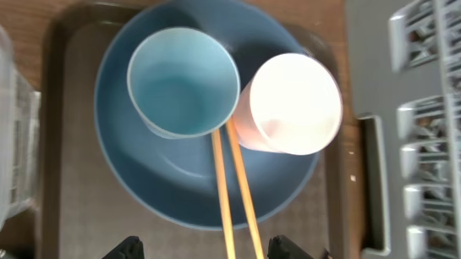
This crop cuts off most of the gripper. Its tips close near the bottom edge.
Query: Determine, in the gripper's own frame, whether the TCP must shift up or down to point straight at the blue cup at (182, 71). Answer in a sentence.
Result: You'd move up.
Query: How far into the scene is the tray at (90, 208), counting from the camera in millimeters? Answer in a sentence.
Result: The depth is 245 millimeters.
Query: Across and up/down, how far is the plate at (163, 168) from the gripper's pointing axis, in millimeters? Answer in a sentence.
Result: The gripper should go 38 millimeters to the left and 55 millimeters down.
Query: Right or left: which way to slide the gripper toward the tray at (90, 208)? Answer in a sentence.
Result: For the tray at (90, 208), it's left.
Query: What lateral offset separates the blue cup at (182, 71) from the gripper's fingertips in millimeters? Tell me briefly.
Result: Around 17 millimeters to the left.
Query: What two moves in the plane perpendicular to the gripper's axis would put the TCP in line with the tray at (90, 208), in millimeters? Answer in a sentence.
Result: In the gripper frame, pointing the fingers straight at the tray at (90, 208) calls for a shift of 101 millimeters to the left and 80 millimeters down.
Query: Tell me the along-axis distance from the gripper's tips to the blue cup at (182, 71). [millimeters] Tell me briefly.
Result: About 159 millimeters, forward only.
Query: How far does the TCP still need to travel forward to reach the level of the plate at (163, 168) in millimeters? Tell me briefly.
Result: About 156 millimeters along the axis.
